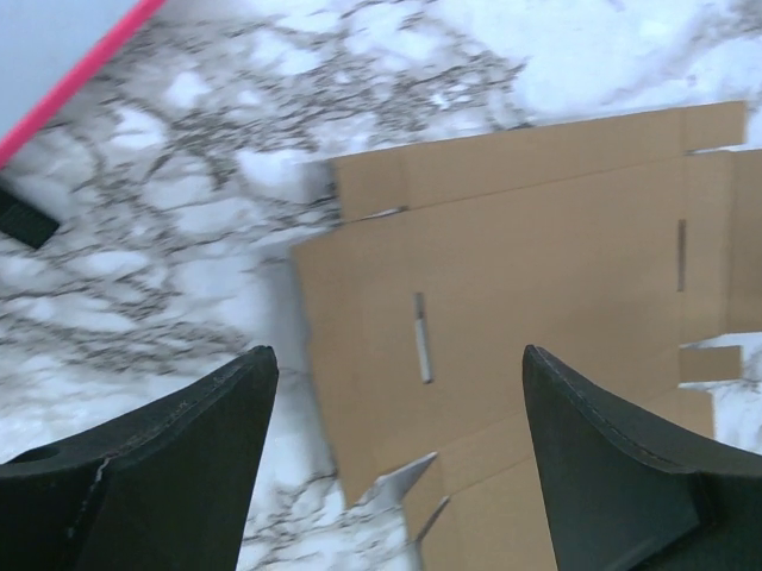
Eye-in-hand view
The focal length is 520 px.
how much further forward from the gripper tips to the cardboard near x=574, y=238 134 millimeters forward.
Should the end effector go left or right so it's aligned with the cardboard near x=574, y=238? Hmm, right.
